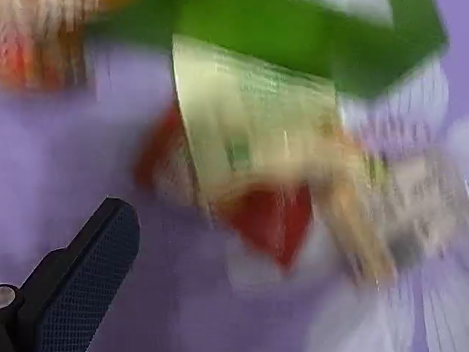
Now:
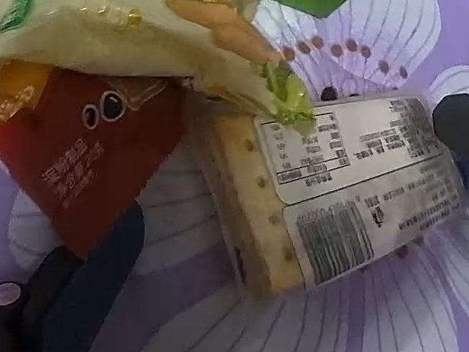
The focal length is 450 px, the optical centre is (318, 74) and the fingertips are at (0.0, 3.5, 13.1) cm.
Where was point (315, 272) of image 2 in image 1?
[396, 267]
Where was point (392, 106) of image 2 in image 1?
[426, 161]
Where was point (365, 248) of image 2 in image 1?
[421, 251]
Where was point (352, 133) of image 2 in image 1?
[405, 185]
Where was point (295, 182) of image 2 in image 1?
[381, 220]
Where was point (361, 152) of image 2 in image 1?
[412, 196]
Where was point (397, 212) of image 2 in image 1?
[435, 226]
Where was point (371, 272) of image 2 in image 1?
[425, 267]
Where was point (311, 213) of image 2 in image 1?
[391, 237]
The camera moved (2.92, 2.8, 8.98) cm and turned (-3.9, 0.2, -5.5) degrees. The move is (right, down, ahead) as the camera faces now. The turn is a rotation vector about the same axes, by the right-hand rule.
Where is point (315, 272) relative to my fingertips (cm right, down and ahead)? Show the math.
Match in image 1: (396, 267)
Lens distortion: too large to triangulate
Depth by eye ≈ 11.5 cm
Right of the camera ≈ -0.1 cm
Down from the camera ≈ 5.5 cm
Offset = (right, down, depth) - fingertips = (-0.1, 5.5, 11.5) - (0.0, 3.5, 13.1) = (-0.1, 2.0, -1.6) cm
Is that point where the fingertips would close? maybe
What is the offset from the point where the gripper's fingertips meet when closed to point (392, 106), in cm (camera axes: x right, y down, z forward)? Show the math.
Match in image 1: (426, 161)
Lens distortion: too large to triangulate
Depth by eye ≈ 16.7 cm
Right of the camera = (x - centre x) · depth / focal length = (392 - 318) · 16.7 / 450 = 2.7 cm
Down from the camera = (y - centre y) · depth / focal length = (106 - 74) · 16.7 / 450 = 1.2 cm
Offset = (right, down, depth) - fingertips = (2.7, 1.2, 16.7) - (0.0, 3.5, 13.1) = (2.7, -2.3, 3.6) cm
Is that point where the fingertips would close? no
